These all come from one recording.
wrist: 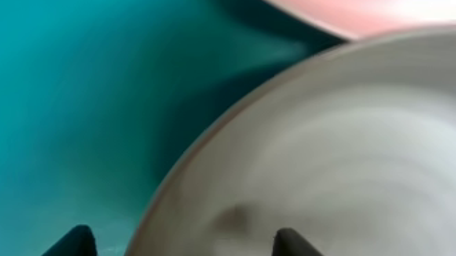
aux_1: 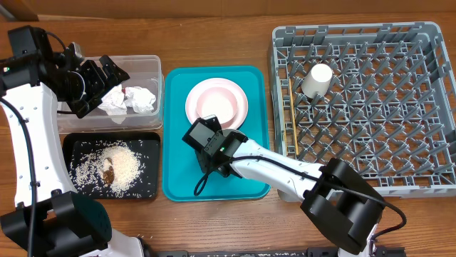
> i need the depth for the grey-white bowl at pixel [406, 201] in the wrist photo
0.122 m.
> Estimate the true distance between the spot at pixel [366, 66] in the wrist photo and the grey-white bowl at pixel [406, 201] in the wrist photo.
0.039 m.
